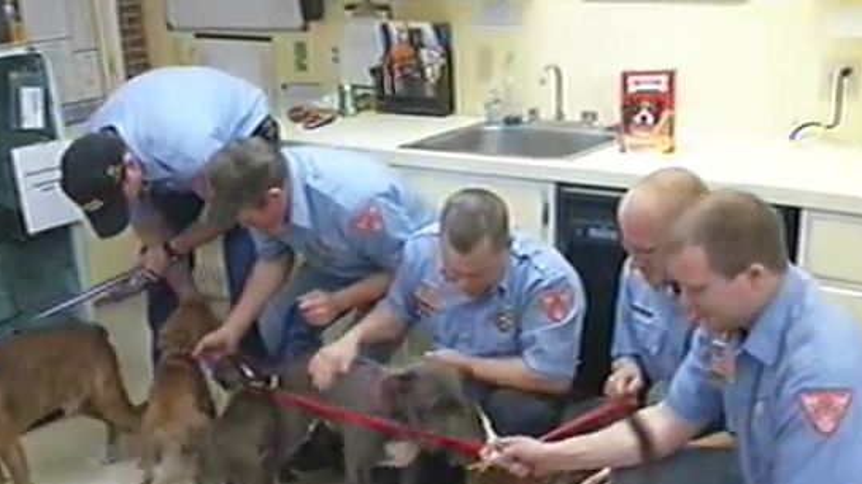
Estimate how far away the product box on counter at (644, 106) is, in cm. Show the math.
Endpoints: (647, 70), (647, 149)
Real span ≈ 21.6 cm
Span in the image = 149 − 70 = 79 px
Focal length ≈ 1210 px
Depth = focal length × real span / span in the image = 1210 × 21.6 / 79 = 330.8 cm
